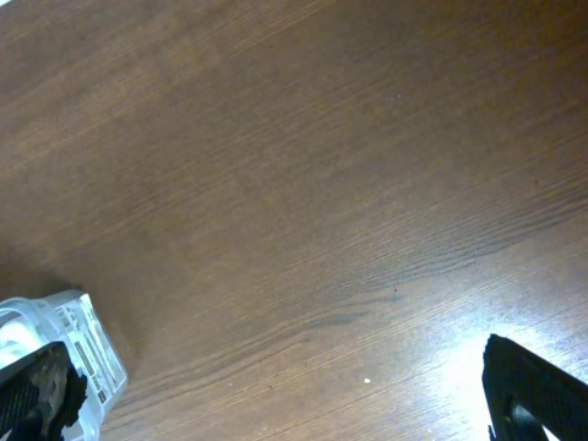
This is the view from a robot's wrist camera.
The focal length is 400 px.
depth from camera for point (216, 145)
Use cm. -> 37.3 cm
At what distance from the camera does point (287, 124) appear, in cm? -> 37.4 cm
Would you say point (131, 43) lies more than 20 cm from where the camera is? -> Yes
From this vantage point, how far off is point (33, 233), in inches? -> 14.6 in
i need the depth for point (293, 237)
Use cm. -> 37.8 cm
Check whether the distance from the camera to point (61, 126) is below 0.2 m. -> No
